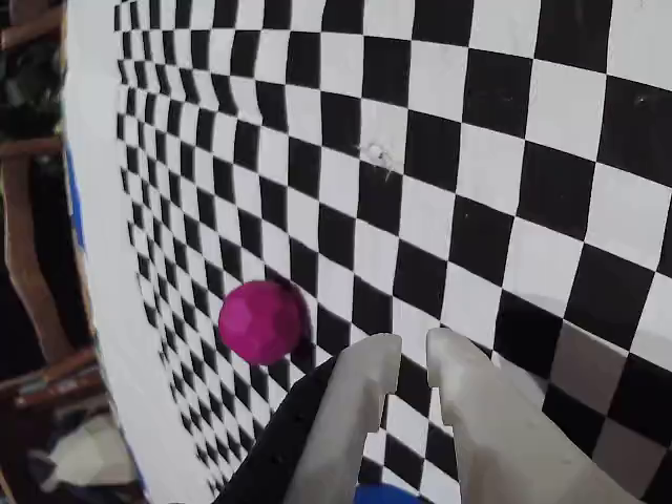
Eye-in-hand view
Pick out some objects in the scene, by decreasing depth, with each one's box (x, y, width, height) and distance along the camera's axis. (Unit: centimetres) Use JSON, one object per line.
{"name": "wooden chair", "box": [0, 0, 74, 364], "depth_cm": 49.8}
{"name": "magenta faceted ball", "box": [218, 281, 85, 84], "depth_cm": 20.9}

